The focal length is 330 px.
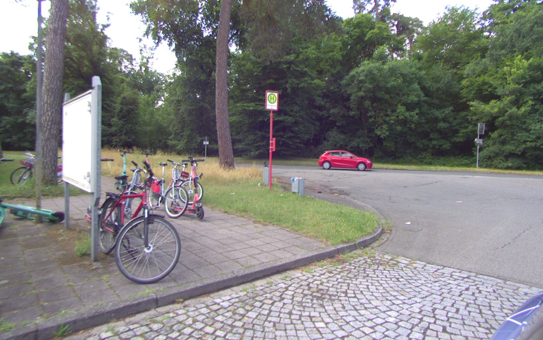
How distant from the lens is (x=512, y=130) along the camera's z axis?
32.7 metres

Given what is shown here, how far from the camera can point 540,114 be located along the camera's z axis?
3103 cm

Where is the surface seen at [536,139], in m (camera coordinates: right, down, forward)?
(23.63, -2.65, 31.12)

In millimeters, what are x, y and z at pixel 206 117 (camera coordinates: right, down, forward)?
(-7717, -5977, 38548)

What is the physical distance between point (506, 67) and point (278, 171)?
1028 inches

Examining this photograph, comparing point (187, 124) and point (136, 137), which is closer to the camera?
point (187, 124)

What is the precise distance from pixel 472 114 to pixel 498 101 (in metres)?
4.92

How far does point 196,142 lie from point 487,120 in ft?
102

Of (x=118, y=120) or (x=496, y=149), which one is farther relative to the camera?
(x=118, y=120)

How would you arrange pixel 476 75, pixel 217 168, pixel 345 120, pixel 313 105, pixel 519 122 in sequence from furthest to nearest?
pixel 313 105 > pixel 345 120 > pixel 476 75 > pixel 519 122 > pixel 217 168

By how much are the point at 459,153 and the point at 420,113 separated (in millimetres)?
9415

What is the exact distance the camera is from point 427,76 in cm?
4163

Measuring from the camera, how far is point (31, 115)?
3989 centimetres

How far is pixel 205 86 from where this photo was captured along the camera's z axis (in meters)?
35.5

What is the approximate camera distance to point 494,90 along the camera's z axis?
33033mm

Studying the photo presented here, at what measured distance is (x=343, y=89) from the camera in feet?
127

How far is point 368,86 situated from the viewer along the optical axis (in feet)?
110

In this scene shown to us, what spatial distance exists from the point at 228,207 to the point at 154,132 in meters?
37.8

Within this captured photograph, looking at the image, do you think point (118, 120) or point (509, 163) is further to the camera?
point (118, 120)

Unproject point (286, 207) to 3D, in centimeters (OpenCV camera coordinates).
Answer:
(35, 86, 806)

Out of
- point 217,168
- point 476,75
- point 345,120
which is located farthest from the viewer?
point 345,120

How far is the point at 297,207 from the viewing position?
320 inches

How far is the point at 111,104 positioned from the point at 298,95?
873 inches
